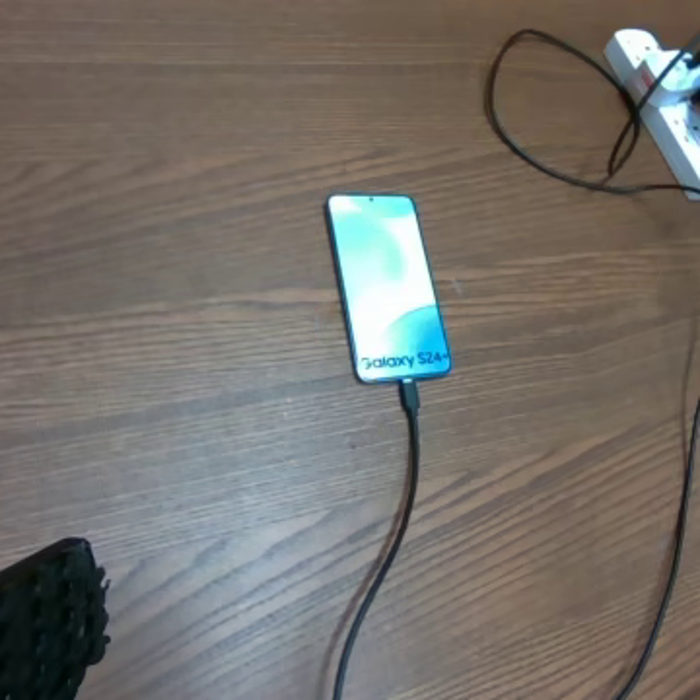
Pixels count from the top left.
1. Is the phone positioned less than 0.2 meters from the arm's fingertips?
no
